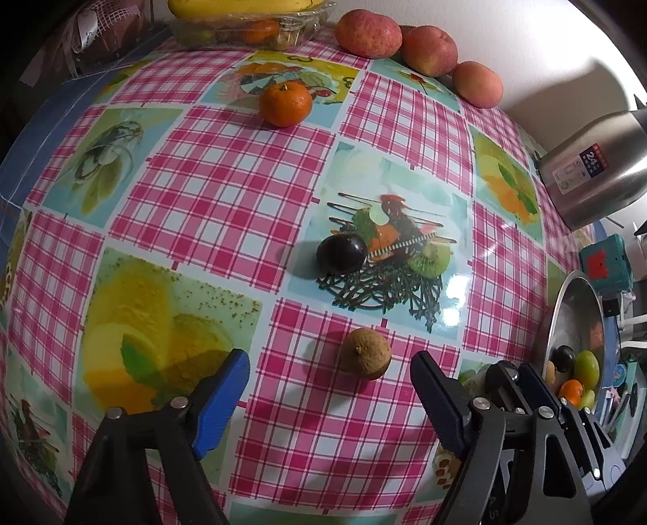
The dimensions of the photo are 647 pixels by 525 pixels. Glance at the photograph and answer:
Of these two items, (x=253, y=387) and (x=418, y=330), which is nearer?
(x=253, y=387)

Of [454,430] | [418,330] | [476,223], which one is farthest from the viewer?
[476,223]

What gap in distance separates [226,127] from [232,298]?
12.6cm

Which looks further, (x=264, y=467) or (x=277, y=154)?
(x=277, y=154)

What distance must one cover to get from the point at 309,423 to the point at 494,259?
18.1cm

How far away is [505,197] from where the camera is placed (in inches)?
7.45

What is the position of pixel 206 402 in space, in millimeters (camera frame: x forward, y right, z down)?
(68, -40, 39)

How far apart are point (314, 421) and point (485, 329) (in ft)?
0.442

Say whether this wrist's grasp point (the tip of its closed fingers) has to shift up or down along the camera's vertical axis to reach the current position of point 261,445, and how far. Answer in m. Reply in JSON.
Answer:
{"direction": "down", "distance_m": 0.053}

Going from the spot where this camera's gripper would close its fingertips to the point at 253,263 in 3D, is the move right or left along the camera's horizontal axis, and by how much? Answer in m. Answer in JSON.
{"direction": "left", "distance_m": 0.040}

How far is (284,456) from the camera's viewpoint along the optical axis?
0.113 meters

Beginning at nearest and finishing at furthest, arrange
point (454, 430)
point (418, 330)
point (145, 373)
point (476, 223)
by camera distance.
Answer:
1. point (454, 430)
2. point (145, 373)
3. point (418, 330)
4. point (476, 223)

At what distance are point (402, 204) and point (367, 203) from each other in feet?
0.086

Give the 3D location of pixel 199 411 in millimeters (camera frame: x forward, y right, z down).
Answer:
(63, -40, 40)

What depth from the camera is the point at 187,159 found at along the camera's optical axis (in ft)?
0.437

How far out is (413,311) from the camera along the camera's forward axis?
0.145 m

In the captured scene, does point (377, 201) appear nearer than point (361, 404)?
No

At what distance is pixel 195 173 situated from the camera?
0.436 feet

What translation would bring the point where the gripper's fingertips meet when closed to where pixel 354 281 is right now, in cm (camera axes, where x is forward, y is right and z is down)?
(1.1, 1.5, -3.6)

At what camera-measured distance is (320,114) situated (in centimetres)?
16.1

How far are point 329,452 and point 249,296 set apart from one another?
0.099m

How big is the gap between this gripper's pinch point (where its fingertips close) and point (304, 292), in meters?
0.033

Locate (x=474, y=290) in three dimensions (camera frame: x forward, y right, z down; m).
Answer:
(0.159, 0.107, 0.004)

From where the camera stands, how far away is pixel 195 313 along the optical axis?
0.119 m

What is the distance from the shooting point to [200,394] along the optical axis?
72 millimetres

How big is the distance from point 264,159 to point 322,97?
3.36 inches

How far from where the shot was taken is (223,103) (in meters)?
0.146
